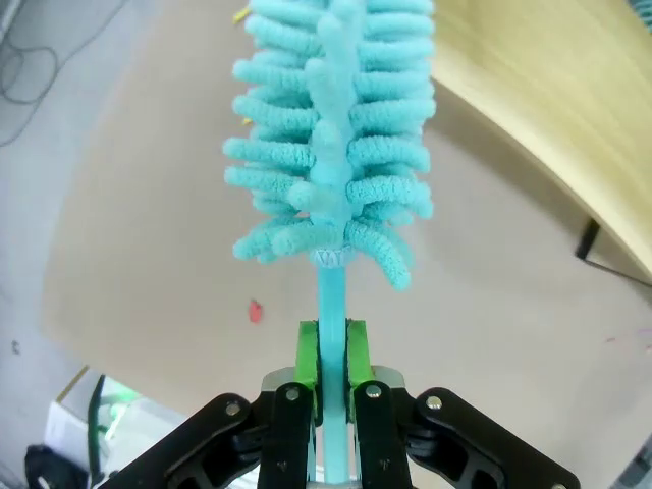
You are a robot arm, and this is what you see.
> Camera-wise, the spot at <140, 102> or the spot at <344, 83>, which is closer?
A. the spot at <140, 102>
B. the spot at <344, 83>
B. the spot at <344, 83>
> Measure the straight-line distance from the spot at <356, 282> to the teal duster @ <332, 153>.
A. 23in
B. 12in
B. 12in
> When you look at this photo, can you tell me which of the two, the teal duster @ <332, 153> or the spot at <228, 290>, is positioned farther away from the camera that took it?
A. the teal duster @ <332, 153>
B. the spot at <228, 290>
B. the spot at <228, 290>
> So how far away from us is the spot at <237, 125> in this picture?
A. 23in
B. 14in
B. 14in
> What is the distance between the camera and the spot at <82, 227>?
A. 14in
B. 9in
A. 14in
